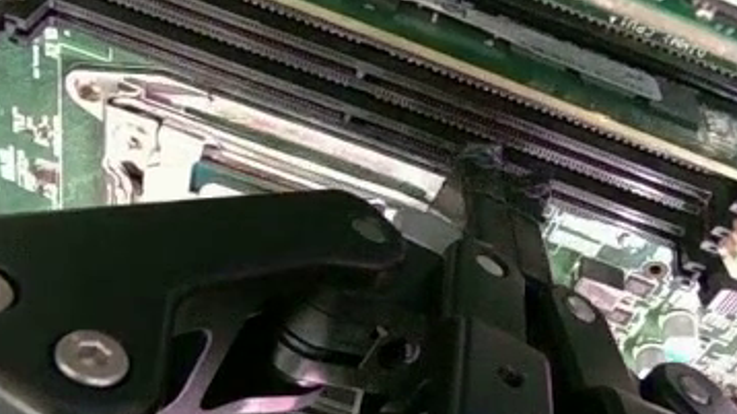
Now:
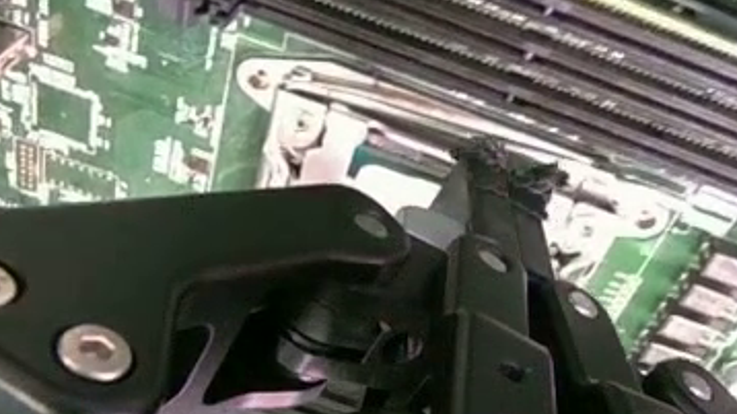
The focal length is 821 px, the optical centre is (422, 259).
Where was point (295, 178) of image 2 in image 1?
[138, 193]
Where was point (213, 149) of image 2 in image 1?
[57, 159]
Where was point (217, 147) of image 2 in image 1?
[61, 157]
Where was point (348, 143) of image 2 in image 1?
[186, 160]
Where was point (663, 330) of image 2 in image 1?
hidden
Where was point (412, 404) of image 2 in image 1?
on the gripper
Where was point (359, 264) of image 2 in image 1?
on the gripper
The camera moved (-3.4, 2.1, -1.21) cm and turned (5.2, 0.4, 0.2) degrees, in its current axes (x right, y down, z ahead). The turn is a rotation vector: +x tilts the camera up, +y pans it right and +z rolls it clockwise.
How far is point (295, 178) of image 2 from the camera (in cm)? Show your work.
Same point in image 1: (138, 193)
Lens distortion: small
Without the rotation = (138, 193) rotated by (-5.2, -0.4, -0.2) degrees = (132, 269)
Shift in x = 132 − 295 = -163 px
Pixels from centre = 132 − 422 = -290 px
Depth = (focal length × move right − pixels from centre × move ahead) / shift = (821 × (-3.4) − (-290) × (-1.21)) / (-163) = (-2791.4 − 350.9) / (-163) = -3142.3 / (-163) = 19.3 cm
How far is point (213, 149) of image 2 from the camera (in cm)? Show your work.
Same point in image 1: (57, 159)
Lens distortion: small
Without the rotation = (57, 159) rotated by (-5.2, -0.4, -0.2) degrees = (52, 235)
Shift in x = 52 − 213 = -161 px
Pixels from centre = 52 − 422 = -370 px
Depth = (focal length × move right − pixels from centre × move ahead) / shift = (821 × (-3.4) − (-370) × (-1.21)) / (-161) = (-2791.4 − 447.7) / (-161) = -3239.1 / (-161) = 20.1 cm
